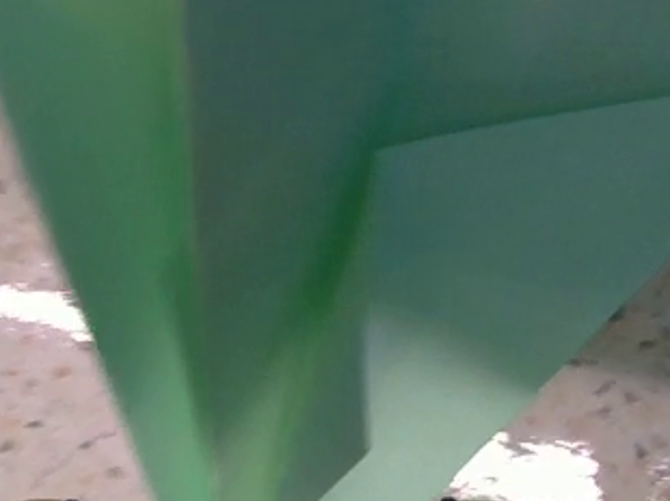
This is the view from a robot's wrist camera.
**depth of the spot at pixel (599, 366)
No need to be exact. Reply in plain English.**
12 centimeters or so.

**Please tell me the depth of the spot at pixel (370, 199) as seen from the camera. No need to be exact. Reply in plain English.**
11 centimeters from the camera.

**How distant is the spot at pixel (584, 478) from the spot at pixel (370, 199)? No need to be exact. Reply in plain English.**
That's roughly 5 centimeters.

